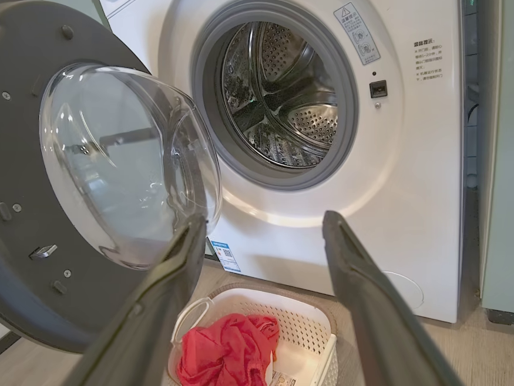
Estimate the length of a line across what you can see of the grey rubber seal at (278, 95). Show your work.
True size ~ 33.7 cm
Endpoints: (237, 1), (316, 183)
Size in pixels = sqrt((316 - 237)**2 + (183 - 1)**2) = 198 px
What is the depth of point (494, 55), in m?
0.314
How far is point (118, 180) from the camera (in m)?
0.367
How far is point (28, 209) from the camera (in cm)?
26.8
